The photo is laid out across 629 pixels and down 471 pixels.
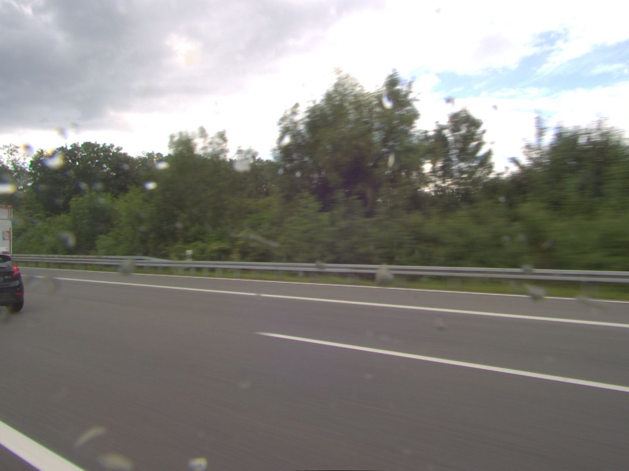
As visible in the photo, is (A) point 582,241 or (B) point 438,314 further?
(A) point 582,241

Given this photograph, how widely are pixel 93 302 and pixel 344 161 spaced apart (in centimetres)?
1921

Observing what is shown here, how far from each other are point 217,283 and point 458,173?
21.9 meters

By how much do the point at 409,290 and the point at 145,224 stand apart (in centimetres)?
2013

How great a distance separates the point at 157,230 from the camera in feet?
88.3

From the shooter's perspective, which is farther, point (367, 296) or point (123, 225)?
point (123, 225)

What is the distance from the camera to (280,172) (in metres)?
32.2

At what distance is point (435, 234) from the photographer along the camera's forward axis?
53.8ft

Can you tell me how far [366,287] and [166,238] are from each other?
18.2m

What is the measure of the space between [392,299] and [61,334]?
7446 mm

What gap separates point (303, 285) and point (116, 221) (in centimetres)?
2192

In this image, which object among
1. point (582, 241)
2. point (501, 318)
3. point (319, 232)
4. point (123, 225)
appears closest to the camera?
point (501, 318)

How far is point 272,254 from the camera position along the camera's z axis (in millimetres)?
23799

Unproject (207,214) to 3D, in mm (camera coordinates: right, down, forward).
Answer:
(-7366, -1385, 27216)

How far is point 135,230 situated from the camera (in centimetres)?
2943

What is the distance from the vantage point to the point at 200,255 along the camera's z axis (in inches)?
952

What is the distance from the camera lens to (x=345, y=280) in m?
16.7

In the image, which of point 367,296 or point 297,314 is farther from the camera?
point 367,296

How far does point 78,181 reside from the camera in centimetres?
8289

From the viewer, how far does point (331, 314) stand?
330 inches

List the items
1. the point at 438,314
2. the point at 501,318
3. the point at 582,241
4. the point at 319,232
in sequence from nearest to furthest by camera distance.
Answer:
the point at 501,318 < the point at 438,314 < the point at 582,241 < the point at 319,232

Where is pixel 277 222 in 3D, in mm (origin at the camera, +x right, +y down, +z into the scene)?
(-2230, -741, 23722)

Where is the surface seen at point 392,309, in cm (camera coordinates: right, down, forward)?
(184, 166, 888)
